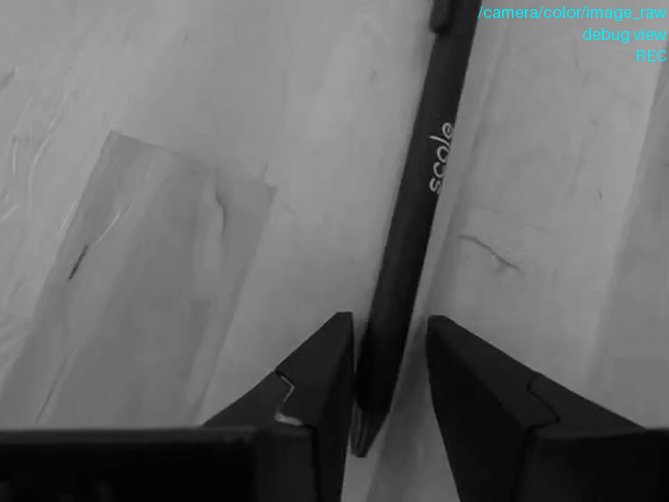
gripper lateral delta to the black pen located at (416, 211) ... 0.4 centimeters to the right.
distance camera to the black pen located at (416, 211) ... 9.8 centimeters.
